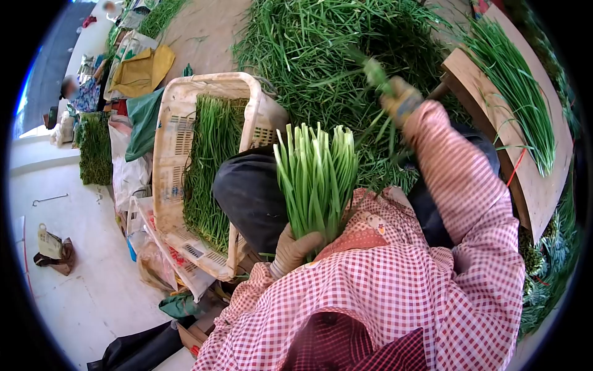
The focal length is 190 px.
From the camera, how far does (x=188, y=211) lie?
79.9 centimetres

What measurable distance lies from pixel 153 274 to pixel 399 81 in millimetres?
1245

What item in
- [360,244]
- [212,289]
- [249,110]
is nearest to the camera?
[360,244]

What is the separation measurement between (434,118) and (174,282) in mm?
1096

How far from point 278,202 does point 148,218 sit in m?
0.84

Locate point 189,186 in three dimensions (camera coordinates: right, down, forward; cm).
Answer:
(-52.3, 2.4, 80.2)

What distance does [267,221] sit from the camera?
1.212 feet

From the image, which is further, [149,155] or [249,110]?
[149,155]

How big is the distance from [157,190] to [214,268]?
1.381 feet

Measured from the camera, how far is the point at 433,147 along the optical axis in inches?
9.25

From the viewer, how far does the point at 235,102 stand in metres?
0.66

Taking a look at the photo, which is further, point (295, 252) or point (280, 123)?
point (280, 123)

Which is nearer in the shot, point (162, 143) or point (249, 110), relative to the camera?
point (249, 110)

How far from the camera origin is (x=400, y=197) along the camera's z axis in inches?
14.67

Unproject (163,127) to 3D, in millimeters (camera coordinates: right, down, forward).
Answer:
(-547, -217, 605)

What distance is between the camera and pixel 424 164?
0.873 ft

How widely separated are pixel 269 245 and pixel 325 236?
131mm

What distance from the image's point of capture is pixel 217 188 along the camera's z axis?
363 mm

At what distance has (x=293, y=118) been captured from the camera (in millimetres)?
746

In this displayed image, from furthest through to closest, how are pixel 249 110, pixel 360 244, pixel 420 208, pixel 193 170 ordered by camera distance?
pixel 193 170 > pixel 249 110 > pixel 420 208 > pixel 360 244

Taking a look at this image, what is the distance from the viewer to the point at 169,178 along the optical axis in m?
0.71

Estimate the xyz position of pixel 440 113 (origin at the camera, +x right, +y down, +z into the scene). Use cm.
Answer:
(22.8, -10.9, 22.7)

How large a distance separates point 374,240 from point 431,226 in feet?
0.44
